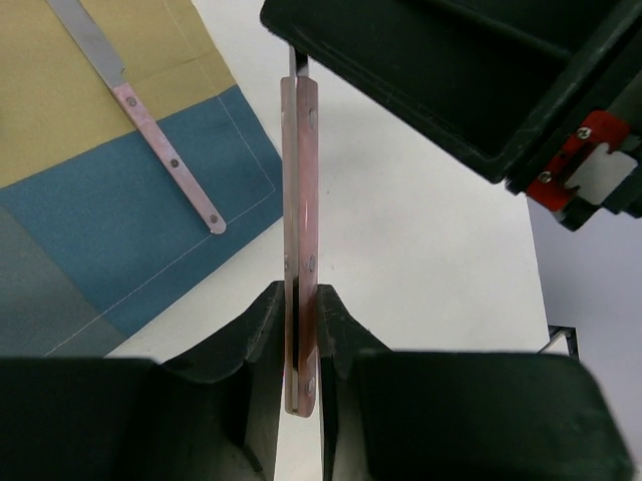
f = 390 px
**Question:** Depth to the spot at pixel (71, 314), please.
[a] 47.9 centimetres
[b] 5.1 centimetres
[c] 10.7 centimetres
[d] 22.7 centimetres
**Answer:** d

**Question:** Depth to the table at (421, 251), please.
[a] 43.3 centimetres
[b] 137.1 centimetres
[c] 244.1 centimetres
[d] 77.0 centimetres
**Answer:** a

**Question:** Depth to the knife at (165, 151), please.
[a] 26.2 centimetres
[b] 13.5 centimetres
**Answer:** a

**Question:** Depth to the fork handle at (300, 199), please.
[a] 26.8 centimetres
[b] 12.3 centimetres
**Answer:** b

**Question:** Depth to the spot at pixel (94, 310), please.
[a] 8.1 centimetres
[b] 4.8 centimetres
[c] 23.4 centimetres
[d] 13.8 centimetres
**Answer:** c

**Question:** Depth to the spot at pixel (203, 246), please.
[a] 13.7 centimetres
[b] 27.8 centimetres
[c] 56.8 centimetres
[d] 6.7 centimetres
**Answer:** b

